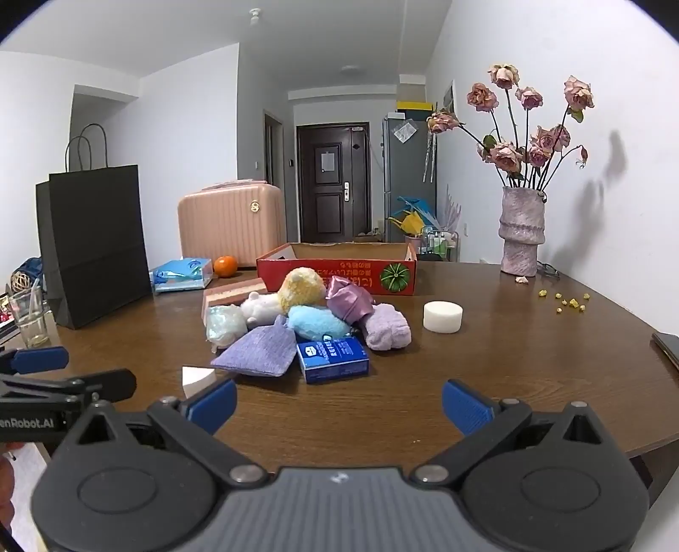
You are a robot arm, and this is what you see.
Operator: To slide the white round sponge at (442, 316) until it touches the lavender pouch, which way, right or left, must the white round sponge at (442, 316) be pushed as seen in the image?
Robot: left
Operator: Would a gripper entering from the left border of the photo reach the flower vase sooner than one entering from the right border?
Robot: no
Operator: If the photo is cropped starting at the upper edge, would the lavender pouch be removed before the flower vase?
Robot: no
Operator: First claim: the flower vase is nearer the camera than the blue tissue pack. Second claim: the blue tissue pack is nearer the camera than the flower vase. Which is false, the second claim or the first claim?
Robot: the first claim
Operator: For a narrow frame that holds only half the photo, left or right, which half should go in so the white round sponge at (442, 316) is included?
Robot: right
Operator: Compared with the flower vase, which side edge of the frame is the yellow plush at (301, 289) farther from, left or right?
Robot: right
